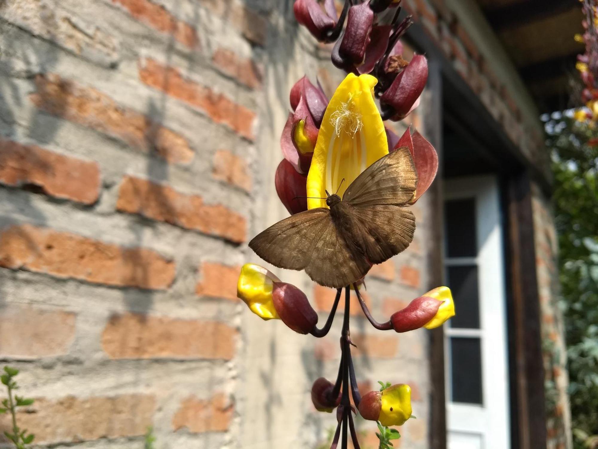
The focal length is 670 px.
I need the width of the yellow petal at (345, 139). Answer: 0.9 inches
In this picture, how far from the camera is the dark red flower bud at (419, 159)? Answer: 8.2 inches
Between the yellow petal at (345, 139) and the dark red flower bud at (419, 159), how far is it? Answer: 0.9 inches
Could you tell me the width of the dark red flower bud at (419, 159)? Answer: 0.6 inches
